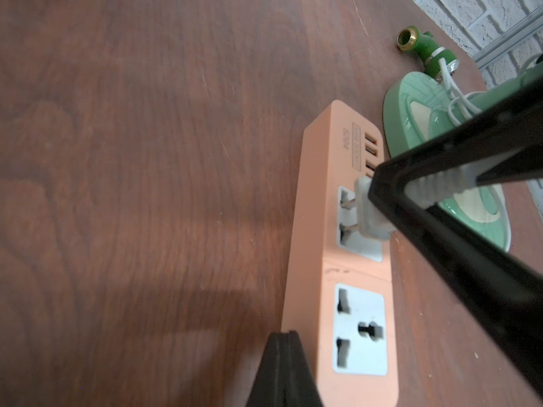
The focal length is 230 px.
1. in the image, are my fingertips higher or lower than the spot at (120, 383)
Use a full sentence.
In the image, the fingertips appear higher than the spot at (120, 383).
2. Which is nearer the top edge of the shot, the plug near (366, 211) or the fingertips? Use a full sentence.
The plug near (366, 211) is nearer the top of the shot than the fingertips.
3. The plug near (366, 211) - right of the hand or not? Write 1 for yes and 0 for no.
1
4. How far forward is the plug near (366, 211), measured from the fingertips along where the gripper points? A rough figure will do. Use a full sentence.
The approach-axis offset between the TCP and the plug near (366, 211) is 3 centimeters.
